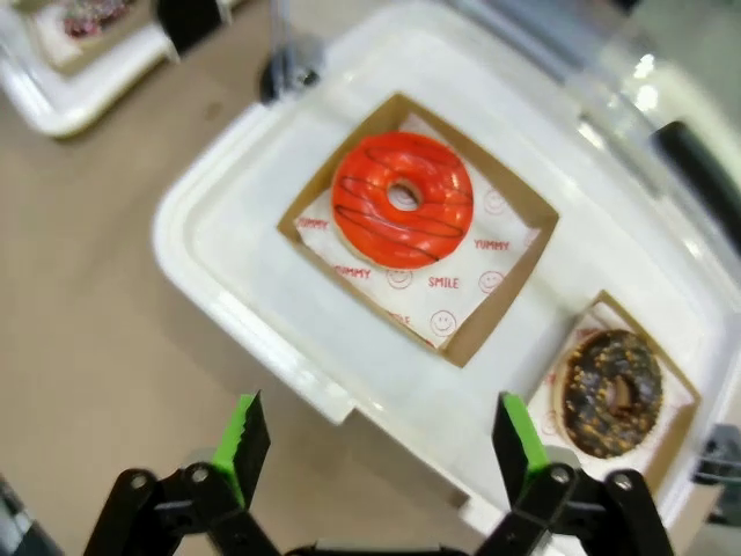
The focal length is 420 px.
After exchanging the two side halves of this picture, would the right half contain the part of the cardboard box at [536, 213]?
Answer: no
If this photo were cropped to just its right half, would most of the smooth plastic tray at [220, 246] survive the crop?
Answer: no
